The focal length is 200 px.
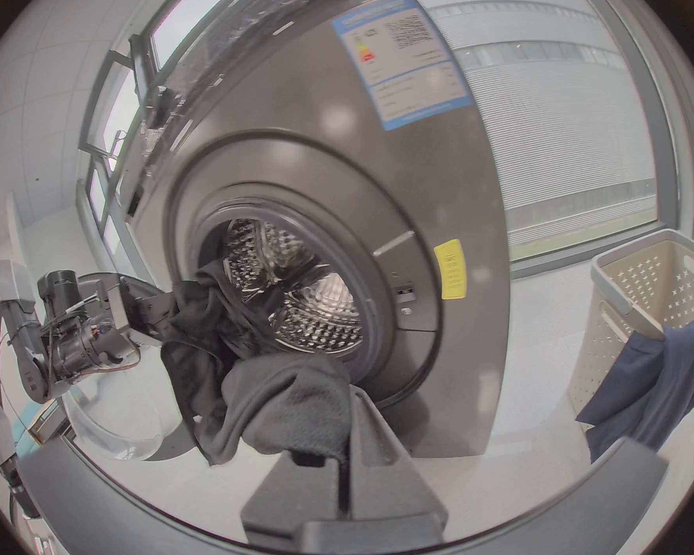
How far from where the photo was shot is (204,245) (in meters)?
0.258

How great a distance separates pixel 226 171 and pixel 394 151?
0.179 m

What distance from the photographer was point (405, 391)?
258 mm

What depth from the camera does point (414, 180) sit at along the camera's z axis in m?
0.142

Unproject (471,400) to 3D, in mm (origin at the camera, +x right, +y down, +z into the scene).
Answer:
(176, 170, 231)

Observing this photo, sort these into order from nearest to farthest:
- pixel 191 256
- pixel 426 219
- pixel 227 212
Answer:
pixel 426 219
pixel 227 212
pixel 191 256

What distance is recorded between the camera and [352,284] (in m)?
0.206

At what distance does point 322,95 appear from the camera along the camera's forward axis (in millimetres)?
126

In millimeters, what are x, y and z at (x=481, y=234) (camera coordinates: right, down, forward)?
(107, -34, 144)

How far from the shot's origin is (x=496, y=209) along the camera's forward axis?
0.132 meters

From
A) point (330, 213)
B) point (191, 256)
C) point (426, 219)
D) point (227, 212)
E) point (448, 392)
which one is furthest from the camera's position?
point (191, 256)

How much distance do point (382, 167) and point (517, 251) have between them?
1057 millimetres

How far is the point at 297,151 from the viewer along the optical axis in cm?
15.9

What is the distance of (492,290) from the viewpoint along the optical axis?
0.528 ft

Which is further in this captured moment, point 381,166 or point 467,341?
point 467,341

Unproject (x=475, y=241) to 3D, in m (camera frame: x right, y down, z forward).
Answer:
(0.104, -0.029, 0.148)

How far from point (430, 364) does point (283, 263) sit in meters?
0.493

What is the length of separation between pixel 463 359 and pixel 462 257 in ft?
0.405

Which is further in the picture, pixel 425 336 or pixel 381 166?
pixel 425 336

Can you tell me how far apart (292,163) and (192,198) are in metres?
0.168

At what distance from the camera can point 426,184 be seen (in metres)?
0.141

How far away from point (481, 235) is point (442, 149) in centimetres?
7.3

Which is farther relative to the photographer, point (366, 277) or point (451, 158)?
point (366, 277)
